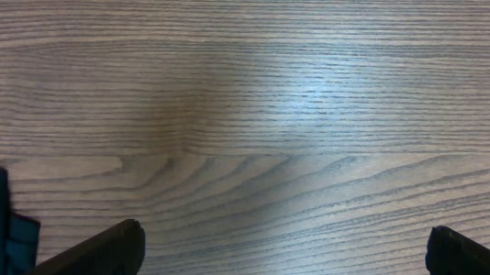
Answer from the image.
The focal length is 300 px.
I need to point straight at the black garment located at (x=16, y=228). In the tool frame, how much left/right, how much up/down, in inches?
8.0 inches to the left; 3.5 inches down
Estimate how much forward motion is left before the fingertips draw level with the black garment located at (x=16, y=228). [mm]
~95 millimeters
